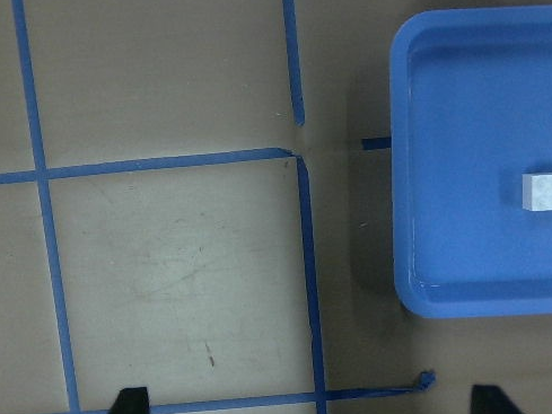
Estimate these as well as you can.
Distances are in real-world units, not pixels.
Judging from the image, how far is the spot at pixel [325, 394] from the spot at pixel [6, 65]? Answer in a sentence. As the crow flies, the spot at pixel [325, 394] to the spot at pixel [6, 65] is 429 millimetres.
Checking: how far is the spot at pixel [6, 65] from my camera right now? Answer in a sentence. The estimated depth of the spot at pixel [6, 65] from the camera is 471 millimetres.
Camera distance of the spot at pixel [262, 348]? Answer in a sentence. The z-distance from the camera to the spot at pixel [262, 348] is 505 millimetres.
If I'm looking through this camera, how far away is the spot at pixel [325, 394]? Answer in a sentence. The spot at pixel [325, 394] has a depth from the camera of 510 millimetres.
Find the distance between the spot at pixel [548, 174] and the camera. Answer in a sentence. The distance between the lens and the spot at pixel [548, 174] is 466 millimetres.
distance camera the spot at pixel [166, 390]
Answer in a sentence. The spot at pixel [166, 390] lies at roughly 511 millimetres from the camera.
